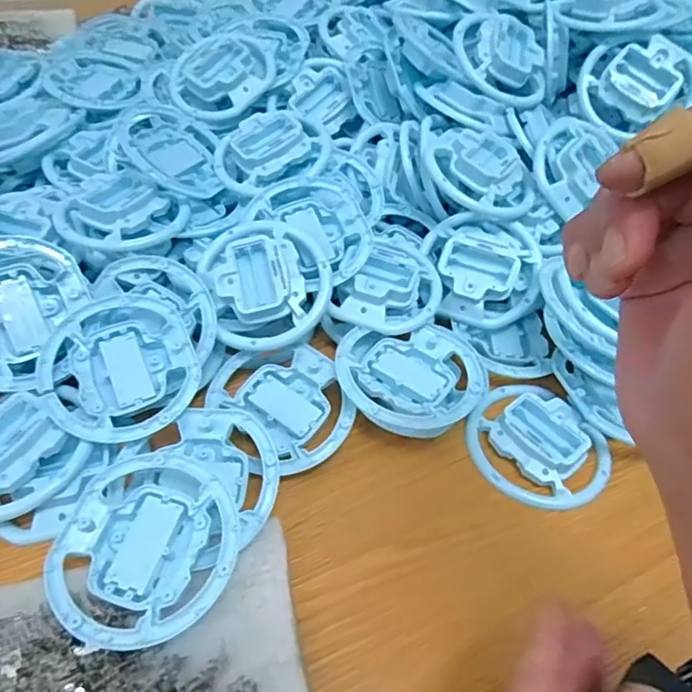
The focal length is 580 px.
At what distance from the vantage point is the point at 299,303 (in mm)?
426

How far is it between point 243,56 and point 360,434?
384 millimetres

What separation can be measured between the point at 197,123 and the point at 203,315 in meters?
0.225

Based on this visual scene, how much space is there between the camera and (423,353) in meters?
0.449

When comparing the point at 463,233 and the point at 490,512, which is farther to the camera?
the point at 463,233

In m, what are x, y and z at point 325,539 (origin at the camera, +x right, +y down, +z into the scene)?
(-0.013, 0.125, 0.376)

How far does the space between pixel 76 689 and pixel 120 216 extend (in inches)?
12.59

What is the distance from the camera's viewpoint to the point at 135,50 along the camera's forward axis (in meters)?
0.672

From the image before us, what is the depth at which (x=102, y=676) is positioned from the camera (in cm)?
29.7

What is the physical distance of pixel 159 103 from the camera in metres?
0.551

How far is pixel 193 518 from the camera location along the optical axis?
343 mm

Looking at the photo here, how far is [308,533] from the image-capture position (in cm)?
37.6

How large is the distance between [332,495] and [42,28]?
0.903 meters

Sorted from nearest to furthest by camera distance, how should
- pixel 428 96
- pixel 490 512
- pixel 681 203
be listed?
pixel 681 203 → pixel 490 512 → pixel 428 96

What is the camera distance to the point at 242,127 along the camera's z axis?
51.8 cm

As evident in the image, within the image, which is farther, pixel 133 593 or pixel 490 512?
pixel 490 512

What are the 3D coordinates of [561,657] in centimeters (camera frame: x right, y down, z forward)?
(9.1, 13.2, 24.6)

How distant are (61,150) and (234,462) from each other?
357 millimetres

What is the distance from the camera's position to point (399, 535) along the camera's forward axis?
0.384 metres

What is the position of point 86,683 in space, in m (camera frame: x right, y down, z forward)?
(-0.131, 0.171, 0.294)

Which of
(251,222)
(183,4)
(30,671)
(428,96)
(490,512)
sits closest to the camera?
(30,671)

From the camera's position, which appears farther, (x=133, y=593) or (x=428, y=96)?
(x=428, y=96)

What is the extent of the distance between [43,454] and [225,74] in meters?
0.382
